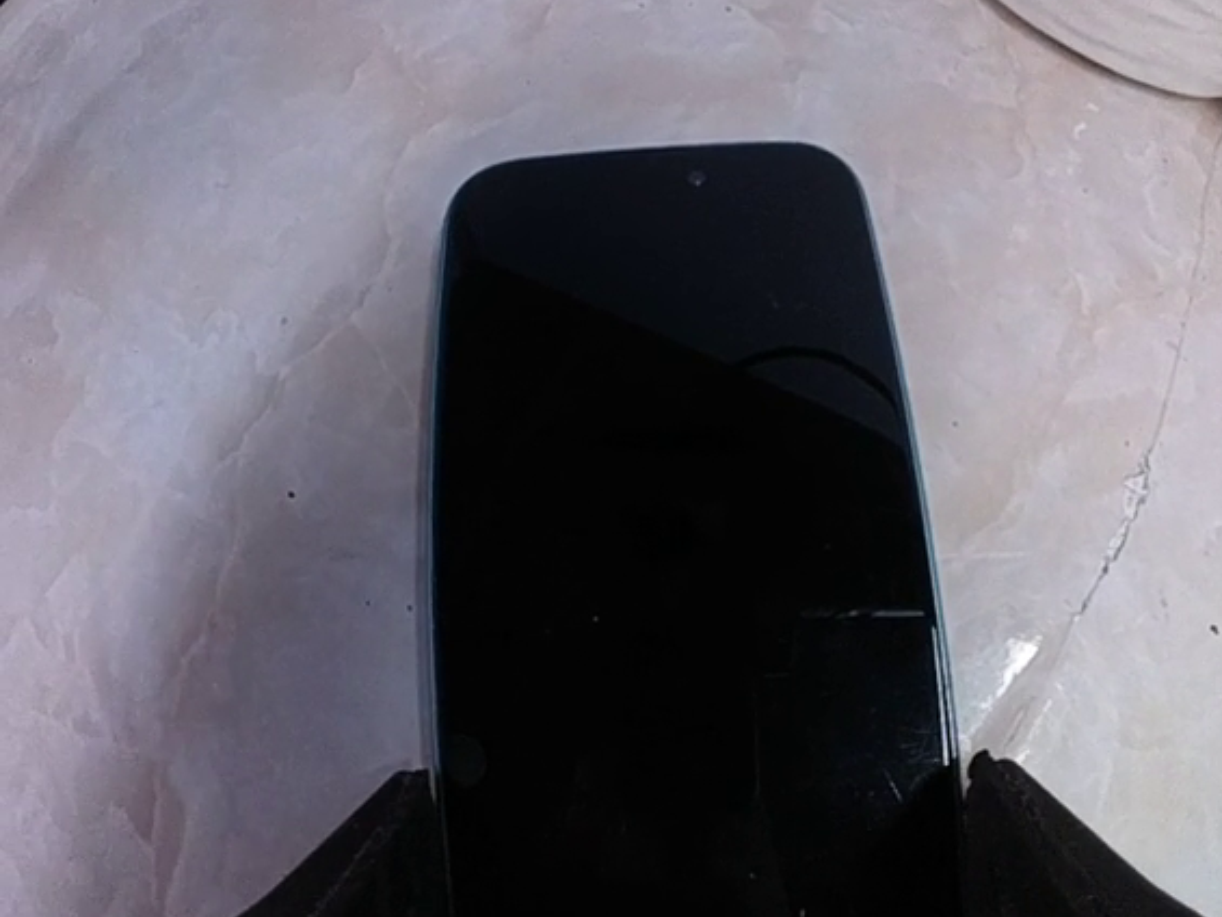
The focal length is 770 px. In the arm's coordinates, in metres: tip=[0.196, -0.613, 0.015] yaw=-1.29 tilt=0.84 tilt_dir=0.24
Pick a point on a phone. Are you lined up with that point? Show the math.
Phone: at (695, 708)
Spot straight below the gripper: (703, 811)
Offset right in the image ≈ -0.001 m
Offset up in the image ≈ 0.015 m
Image right, in the arm's axes = (cos(yaw), sin(yaw)) = (cos(-1.29), sin(-1.29)) = (0.277, -0.961)
Image up, in the arm's axes = (-sin(yaw), cos(yaw)) = (0.961, 0.277)
Move = offset right × image right + offset up × image up = -0.001 × (0.277, -0.961) + 0.015 × (0.961, 0.277) = (0.014, 0.005) m
Goal = tip + move = (0.196, -0.613) + (0.014, 0.005) = (0.210, -0.608) m
Distance to move = √(0.014² + 0.005²) = 0.015 m
Lined up (within 0.02 m)? 0.015 < 0.02, so yes
